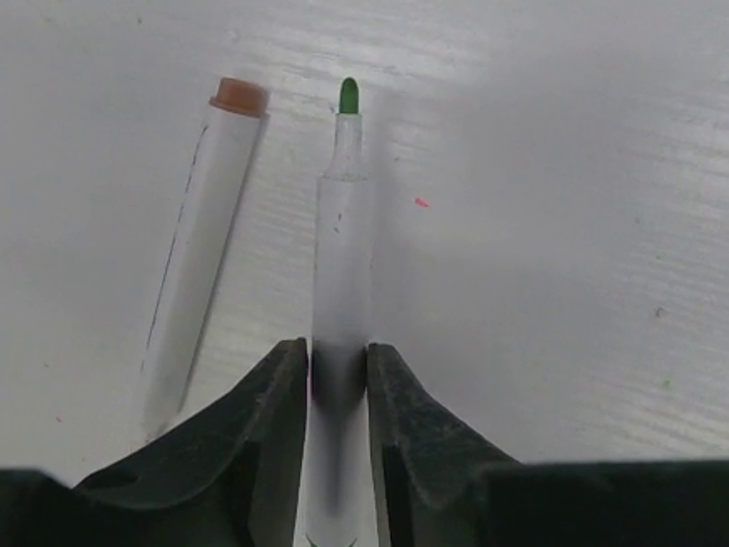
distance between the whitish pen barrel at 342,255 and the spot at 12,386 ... 11.6cm
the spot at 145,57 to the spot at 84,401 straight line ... 9.8cm
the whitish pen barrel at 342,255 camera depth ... 14.5cm
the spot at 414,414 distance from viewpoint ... 10.6cm
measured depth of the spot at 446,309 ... 16.3cm
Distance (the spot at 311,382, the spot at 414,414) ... 5.0cm
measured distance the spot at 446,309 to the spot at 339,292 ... 3.1cm
